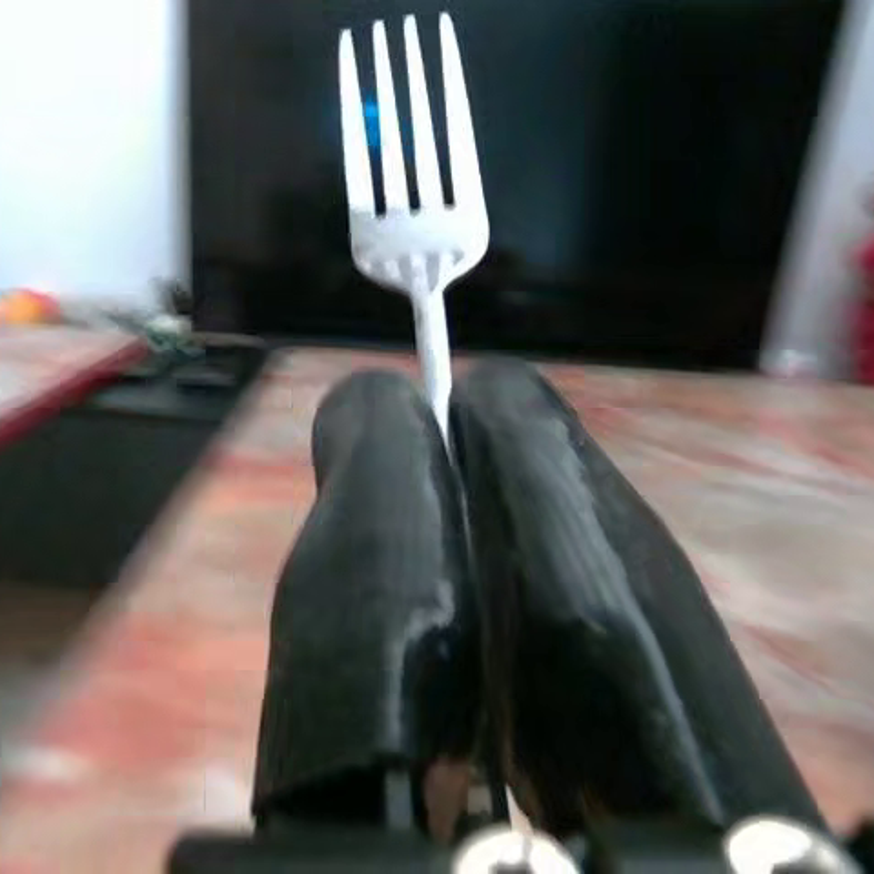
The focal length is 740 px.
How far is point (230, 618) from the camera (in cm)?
35.3
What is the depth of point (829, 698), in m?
0.32
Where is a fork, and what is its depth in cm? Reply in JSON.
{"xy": [410, 250], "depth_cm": 11.7}
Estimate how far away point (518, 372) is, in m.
0.09
